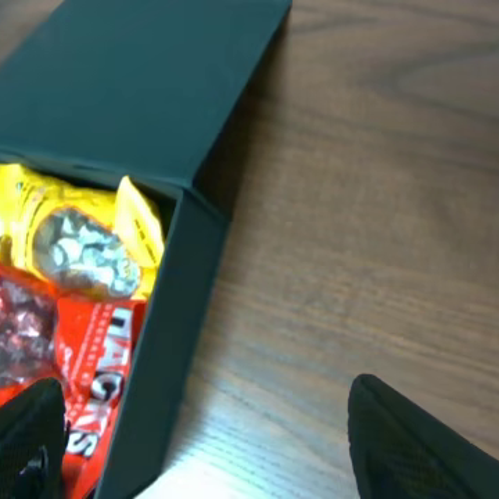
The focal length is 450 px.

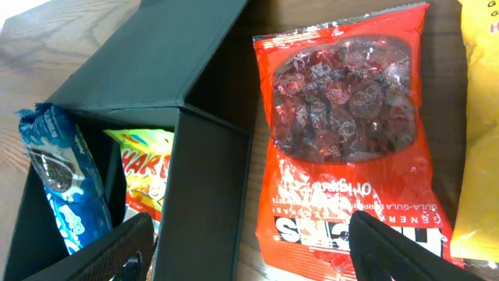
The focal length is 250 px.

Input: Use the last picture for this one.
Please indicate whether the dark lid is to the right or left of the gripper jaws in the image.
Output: Left.
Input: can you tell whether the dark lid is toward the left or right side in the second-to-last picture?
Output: Left.
